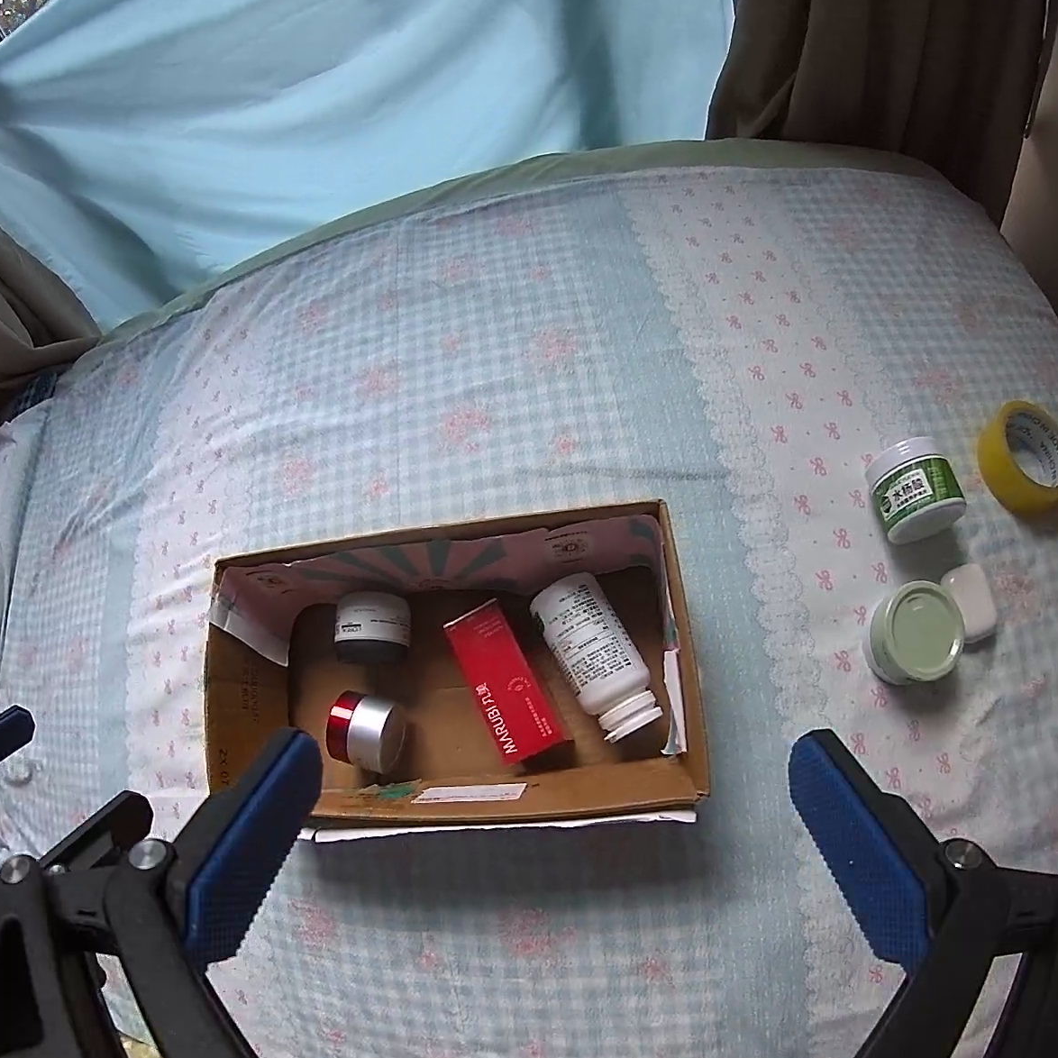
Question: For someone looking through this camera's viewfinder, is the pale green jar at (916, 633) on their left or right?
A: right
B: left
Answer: A

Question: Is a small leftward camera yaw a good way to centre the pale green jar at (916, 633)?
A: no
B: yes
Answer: A

